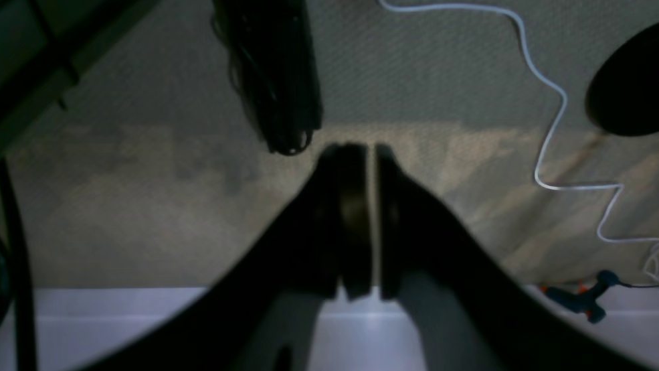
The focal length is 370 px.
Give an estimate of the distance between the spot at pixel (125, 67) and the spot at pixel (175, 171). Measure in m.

Approximately 0.230 meters

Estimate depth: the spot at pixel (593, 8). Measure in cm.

Approximately 53.2 centimeters

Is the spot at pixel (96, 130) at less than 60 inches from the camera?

Yes

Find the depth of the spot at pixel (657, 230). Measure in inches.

Approximately 35.3 inches

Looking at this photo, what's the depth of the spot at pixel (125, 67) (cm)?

Approximately 65.2 centimeters

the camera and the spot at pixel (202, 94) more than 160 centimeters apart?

No

